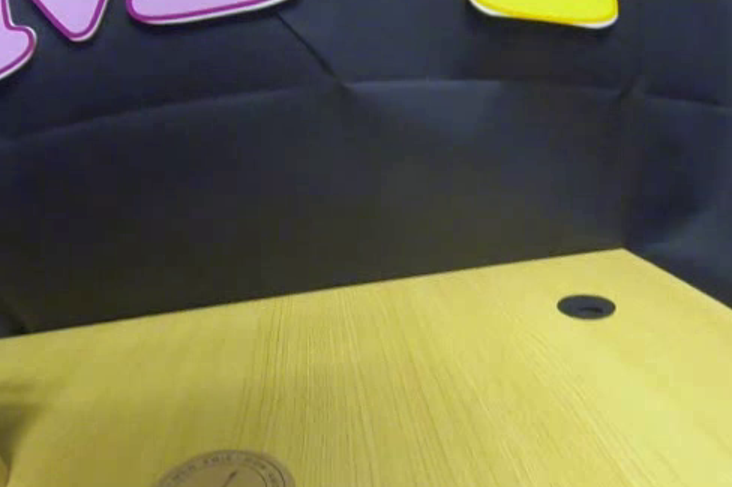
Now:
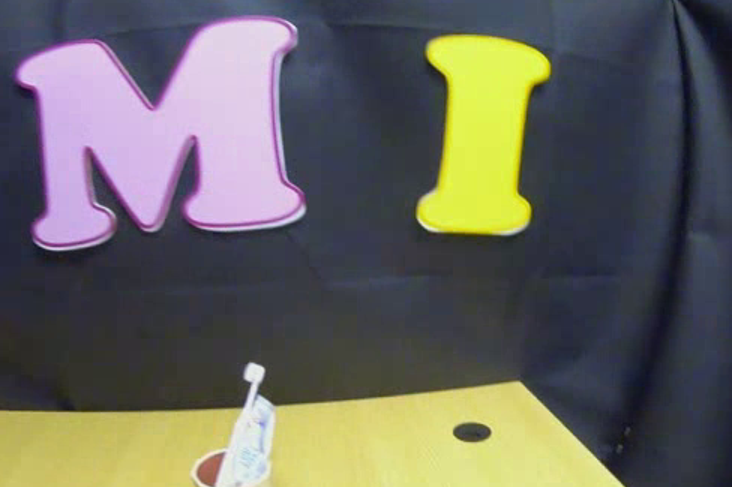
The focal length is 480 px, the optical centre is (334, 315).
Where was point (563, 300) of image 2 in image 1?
[673, 132]
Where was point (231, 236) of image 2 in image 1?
[197, 27]
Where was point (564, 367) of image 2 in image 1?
[679, 228]
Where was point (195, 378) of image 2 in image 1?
[177, 262]
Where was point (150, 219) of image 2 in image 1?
[82, 25]
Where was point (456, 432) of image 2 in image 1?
[561, 307]
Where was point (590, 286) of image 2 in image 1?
[701, 117]
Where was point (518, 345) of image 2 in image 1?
[618, 196]
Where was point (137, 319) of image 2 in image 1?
[81, 179]
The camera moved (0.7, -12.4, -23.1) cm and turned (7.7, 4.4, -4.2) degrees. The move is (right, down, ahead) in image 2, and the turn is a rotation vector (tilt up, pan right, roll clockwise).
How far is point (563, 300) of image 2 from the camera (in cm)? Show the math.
In image 1: (673, 132)
Lens distortion: too large to triangulate
Depth: about 69.5 cm
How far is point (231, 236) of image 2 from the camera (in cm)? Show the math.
In image 1: (197, 27)
Lens distortion: too large to triangulate
Depth: about 59.8 cm
